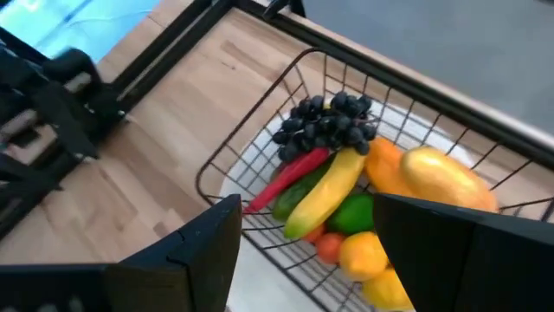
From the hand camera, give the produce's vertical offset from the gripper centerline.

162 millimeters down.

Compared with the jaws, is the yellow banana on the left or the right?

Right.

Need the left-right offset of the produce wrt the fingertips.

47 millimeters to the right.

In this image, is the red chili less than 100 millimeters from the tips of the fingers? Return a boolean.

False

